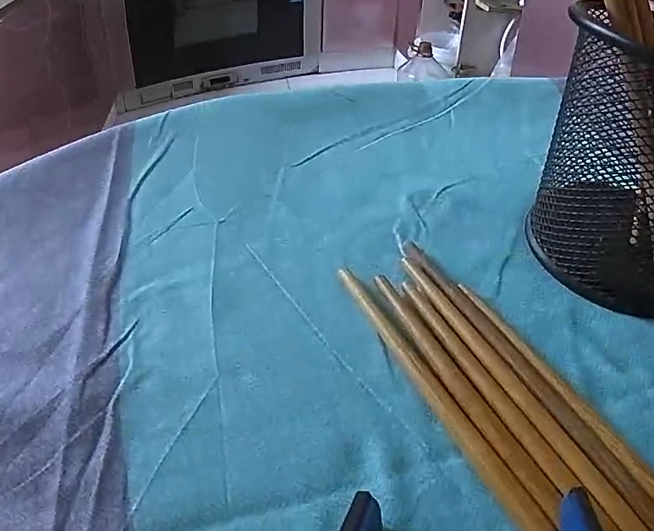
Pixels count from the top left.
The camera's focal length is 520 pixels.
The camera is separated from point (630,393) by 5.3 inches.
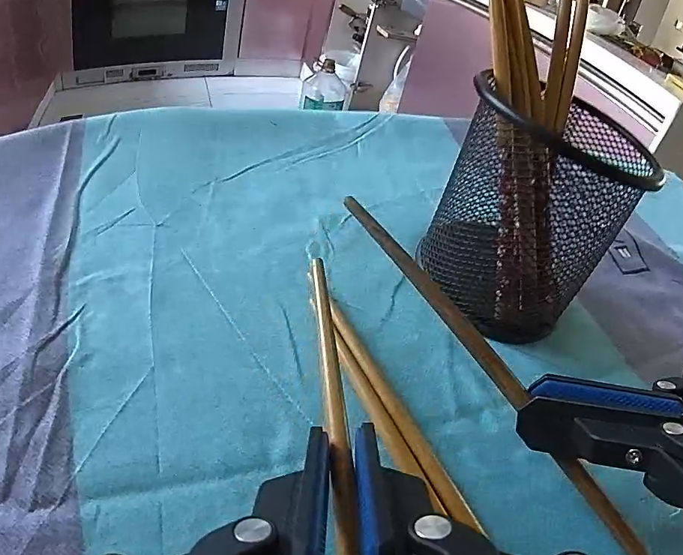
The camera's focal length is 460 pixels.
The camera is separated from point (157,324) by 6.4 inches.
